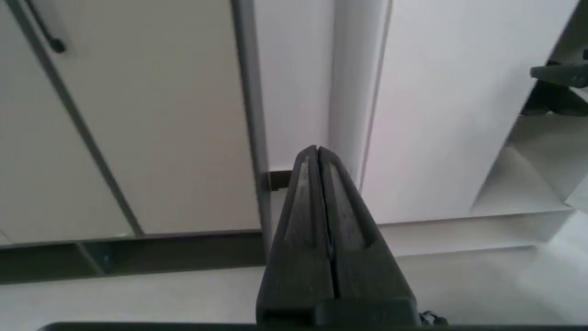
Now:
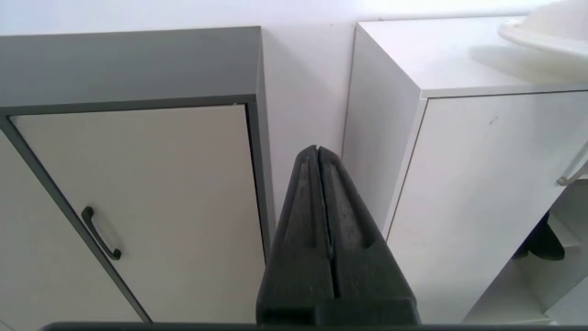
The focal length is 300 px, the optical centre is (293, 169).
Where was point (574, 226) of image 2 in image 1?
out of view
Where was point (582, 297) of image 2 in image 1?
out of view
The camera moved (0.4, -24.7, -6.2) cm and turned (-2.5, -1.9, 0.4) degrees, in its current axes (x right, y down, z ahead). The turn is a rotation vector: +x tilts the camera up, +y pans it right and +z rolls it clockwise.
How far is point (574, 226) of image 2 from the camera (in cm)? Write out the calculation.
Match in image 1: out of view, so can't triangulate
Estimated depth ≈ 48.2 cm
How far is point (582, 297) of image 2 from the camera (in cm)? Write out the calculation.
Match in image 1: out of view, so can't triangulate
Estimated depth ≈ 47.4 cm
